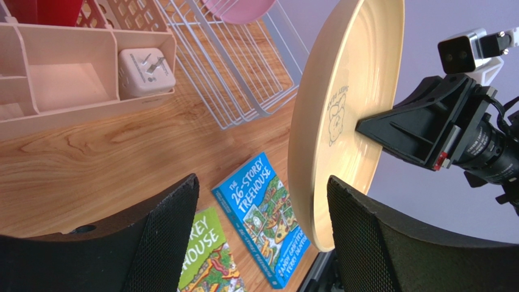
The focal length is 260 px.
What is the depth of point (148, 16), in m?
0.360
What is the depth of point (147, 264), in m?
0.085
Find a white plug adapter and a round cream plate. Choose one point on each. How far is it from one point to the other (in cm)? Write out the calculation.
White plug adapter: at (147, 78), depth ≈ 32.3 cm
Round cream plate: at (346, 91), depth ≈ 21.8 cm
Offset across the image ≈ 21.7 cm
Depth offset = 32.3 - 21.8 = 10.5 cm
Straight-line distance = sqrt(offset across the image^2 + depth offset^2) = sqrt(21.7^2 + 10.5^2) = 24.1 cm
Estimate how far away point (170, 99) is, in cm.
41.4
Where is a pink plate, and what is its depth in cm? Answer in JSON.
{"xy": [237, 11], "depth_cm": 54.7}
